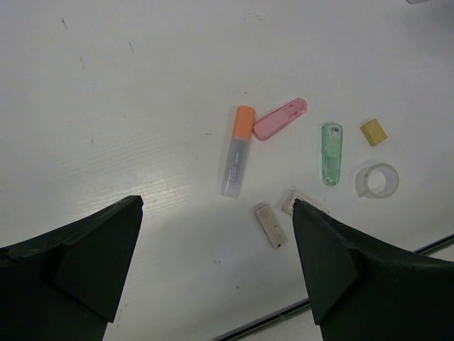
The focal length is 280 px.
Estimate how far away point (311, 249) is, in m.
0.12
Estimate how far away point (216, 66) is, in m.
0.37
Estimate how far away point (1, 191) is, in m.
0.31
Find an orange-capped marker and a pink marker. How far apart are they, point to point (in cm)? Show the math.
Orange-capped marker: pixel (238, 149), depth ≈ 36.1 cm
Pink marker: pixel (272, 123), depth ≈ 36.1 cm
Gap in the image plane ≈ 5.4 cm
Depth gap = 36.1 − 36.1 = 0.0 cm
Straight-line distance = √(gap in the image plane² + depth gap²) = √(5.4² + 0.0²) = 5.4 cm
